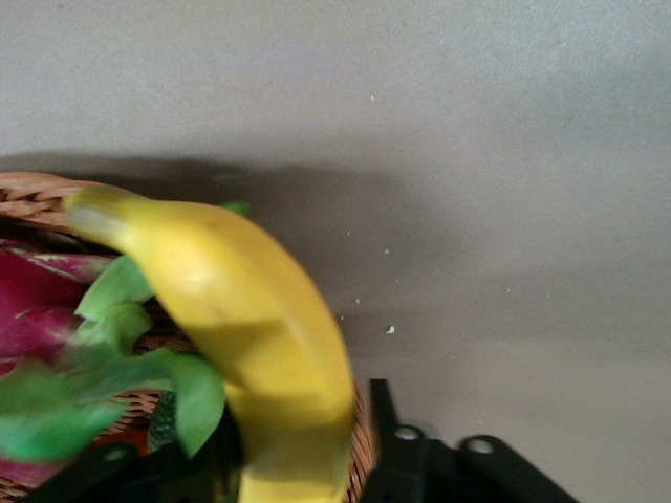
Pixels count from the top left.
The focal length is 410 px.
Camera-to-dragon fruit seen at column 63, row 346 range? Around 0.143 meters.
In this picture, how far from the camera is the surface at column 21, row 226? Around 0.172 meters.
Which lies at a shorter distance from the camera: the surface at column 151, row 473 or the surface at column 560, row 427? The surface at column 151, row 473.
